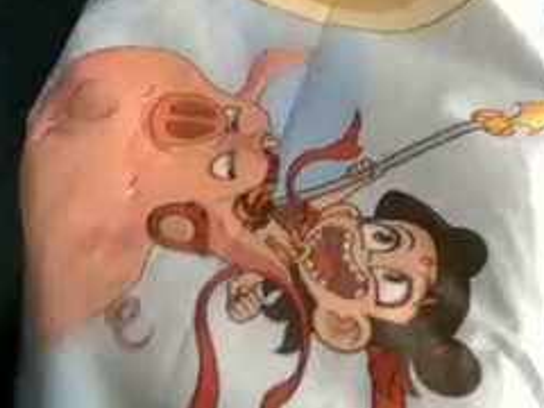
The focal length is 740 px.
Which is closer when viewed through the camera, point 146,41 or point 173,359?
point 173,359

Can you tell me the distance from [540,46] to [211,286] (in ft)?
0.167

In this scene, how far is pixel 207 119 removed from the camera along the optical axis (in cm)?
8.9

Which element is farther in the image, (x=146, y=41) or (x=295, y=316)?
(x=146, y=41)

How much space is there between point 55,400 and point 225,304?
0.065ft

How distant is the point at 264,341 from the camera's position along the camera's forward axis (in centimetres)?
7.2

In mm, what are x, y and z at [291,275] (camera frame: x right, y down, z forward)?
(2, 7, 76)

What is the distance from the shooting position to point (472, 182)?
82 mm

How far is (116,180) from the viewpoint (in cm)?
8.4

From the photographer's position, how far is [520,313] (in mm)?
75

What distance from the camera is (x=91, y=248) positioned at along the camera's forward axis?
80 mm

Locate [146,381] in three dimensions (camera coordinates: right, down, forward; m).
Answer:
(-0.013, 0.018, 0.072)

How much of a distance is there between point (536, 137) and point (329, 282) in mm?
30

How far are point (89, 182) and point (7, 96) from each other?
0.479 feet

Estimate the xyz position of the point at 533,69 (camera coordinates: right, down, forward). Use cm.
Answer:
(3.1, -1.6, 9.1)

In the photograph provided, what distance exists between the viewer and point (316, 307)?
7.4cm

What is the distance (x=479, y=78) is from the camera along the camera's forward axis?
90 mm

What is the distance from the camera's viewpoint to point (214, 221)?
80 mm

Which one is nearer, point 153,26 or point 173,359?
point 173,359
